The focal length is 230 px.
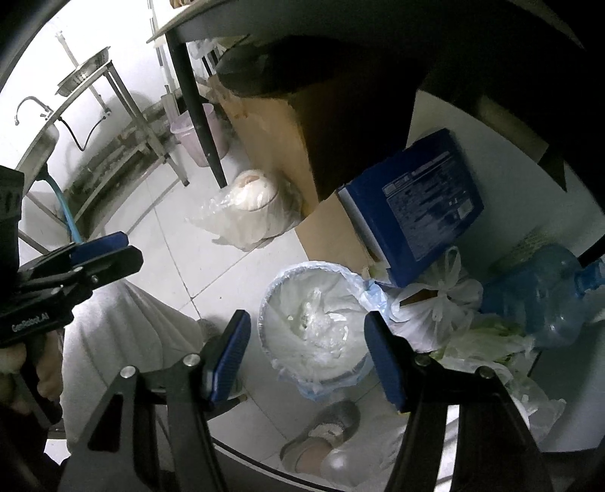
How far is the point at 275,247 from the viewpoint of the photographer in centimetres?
78.5

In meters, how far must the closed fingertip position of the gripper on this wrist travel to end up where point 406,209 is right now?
0.265

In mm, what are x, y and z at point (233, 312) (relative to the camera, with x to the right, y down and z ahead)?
(-237, 192, 712)

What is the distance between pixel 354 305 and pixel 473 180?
373 mm

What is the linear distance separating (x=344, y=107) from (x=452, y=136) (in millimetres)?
240

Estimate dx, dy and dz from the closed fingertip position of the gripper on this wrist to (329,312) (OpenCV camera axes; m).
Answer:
(0.056, 0.113, 0.441)

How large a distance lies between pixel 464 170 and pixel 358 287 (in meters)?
0.312

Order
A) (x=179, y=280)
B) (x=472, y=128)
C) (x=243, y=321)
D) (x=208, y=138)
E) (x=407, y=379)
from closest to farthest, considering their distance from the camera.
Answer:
(x=407, y=379) → (x=243, y=321) → (x=472, y=128) → (x=208, y=138) → (x=179, y=280)

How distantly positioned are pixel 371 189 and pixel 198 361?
0.991 ft

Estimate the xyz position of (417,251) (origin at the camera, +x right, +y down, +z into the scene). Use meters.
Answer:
(0.172, -0.003, 0.332)

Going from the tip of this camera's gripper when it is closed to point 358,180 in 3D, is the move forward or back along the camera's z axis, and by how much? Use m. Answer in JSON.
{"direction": "forward", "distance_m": 0.179}

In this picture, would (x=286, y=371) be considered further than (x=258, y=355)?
No

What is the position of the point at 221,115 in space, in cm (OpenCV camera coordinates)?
(-45.5, -72.7, 101.9)

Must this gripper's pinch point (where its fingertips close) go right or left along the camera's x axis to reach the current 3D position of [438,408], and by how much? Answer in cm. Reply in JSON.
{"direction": "right", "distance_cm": 3.9}

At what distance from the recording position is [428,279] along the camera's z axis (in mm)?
397

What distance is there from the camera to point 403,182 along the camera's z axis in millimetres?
318

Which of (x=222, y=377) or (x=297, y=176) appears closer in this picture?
(x=222, y=377)

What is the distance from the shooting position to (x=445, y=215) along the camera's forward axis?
340mm

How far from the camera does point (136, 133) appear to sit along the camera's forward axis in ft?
3.353

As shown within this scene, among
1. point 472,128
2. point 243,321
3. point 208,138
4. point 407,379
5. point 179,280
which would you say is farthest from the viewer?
point 179,280

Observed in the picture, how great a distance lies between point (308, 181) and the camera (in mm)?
600

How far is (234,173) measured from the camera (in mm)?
980

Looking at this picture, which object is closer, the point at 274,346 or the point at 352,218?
the point at 352,218

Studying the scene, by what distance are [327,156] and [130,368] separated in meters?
0.558

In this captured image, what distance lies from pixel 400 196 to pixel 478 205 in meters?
0.209

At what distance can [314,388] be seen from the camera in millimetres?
346

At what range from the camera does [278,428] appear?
53.9 cm
